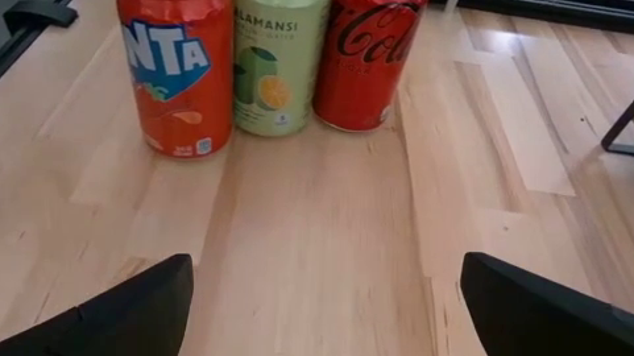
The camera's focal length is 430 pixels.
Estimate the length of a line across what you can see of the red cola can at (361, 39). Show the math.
Real span ≈ 5.7 cm
Opposite edges: (328, 34), (408, 47)
Span in pixels = √((408 - 328)² + (47 - 34)²) = 81 px
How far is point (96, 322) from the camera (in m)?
0.07
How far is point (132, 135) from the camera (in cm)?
32.1
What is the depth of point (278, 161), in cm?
32.1
